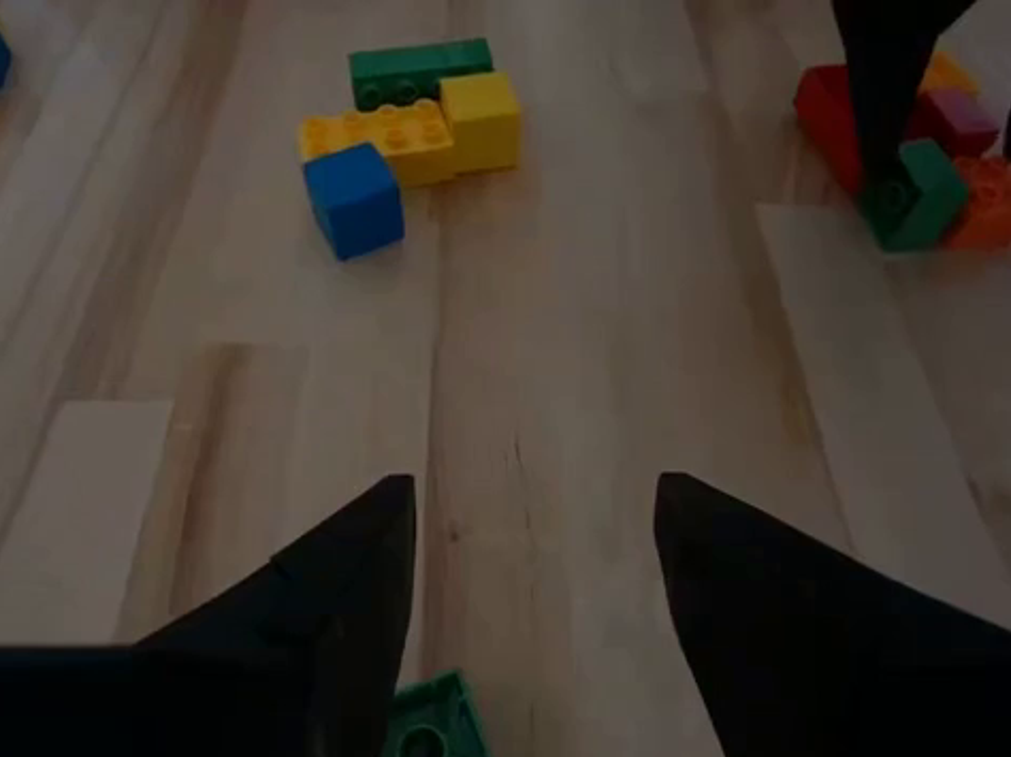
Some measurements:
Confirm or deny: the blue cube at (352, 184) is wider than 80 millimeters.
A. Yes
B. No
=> B
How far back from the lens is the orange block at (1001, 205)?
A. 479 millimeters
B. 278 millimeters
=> B
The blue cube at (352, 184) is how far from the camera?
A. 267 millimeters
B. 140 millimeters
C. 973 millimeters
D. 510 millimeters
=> A
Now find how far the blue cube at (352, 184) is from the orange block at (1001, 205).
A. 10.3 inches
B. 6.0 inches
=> A
